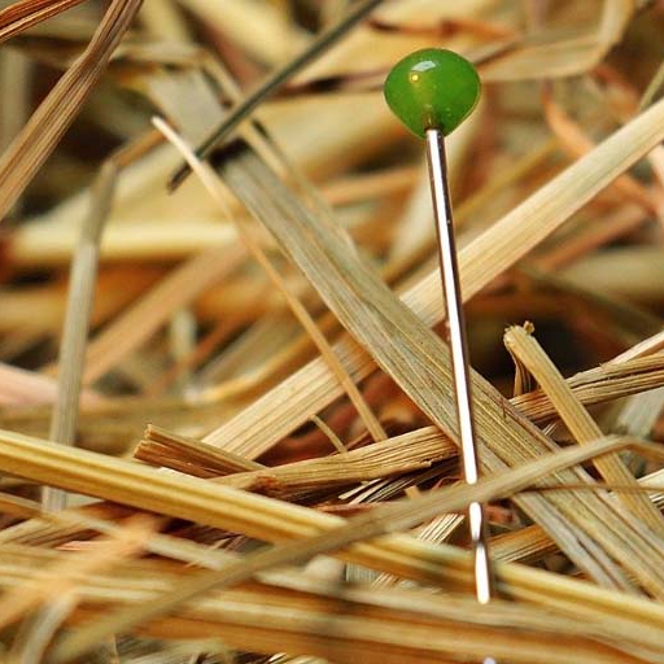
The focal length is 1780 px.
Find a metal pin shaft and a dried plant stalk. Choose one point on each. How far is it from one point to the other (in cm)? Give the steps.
Metal pin shaft: pixel (458, 361), depth ≈ 8.2 cm
Dried plant stalk: pixel (524, 227), depth ≈ 9.1 cm
Gap across the image ≈ 0.7 cm
Depth gap = 9.1 - 8.2 = 0.9 cm
Straight-line distance = √(gap across the image² + depth gap²) = √(0.7² + 0.9²) = 1.1 cm
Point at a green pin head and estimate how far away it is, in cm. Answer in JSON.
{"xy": [432, 91], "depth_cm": 8.4}
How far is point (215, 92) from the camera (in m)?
0.10
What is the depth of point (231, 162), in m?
0.10
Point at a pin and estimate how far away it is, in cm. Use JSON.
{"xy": [432, 117], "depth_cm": 8.5}
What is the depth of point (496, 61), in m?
0.11
